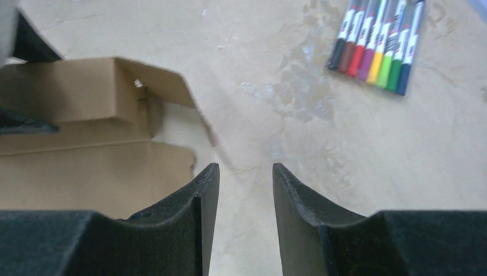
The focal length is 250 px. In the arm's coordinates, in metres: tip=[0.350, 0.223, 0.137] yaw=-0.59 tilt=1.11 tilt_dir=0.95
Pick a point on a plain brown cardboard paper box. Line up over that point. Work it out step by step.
Plain brown cardboard paper box: pixel (95, 167)
Going straight down, the gripper lands at: (239, 180)
Offset right in the image ≈ -0.155 m
Offset up in the image ≈ 0.014 m
Image right, in the arm's axes = (cos(yaw), sin(yaw)) = (cos(-0.59), sin(-0.59)) = (0.831, -0.556)
Image up, in the arm's axes = (-sin(yaw), cos(yaw)) = (0.556, 0.831)
Move = offset right * image right + offset up * image up = -0.155 * (0.831, -0.556) + 0.014 * (0.556, 0.831) = (-0.121, 0.098) m
Goal = tip + move = (0.350, 0.223) + (-0.121, 0.098) = (0.229, 0.321) m
Distance to move = sqrt((-0.121)^2 + 0.098^2) = 0.156 m
Lined up before moving (within 0.02 m)? 0.156 >= 0.02, so no
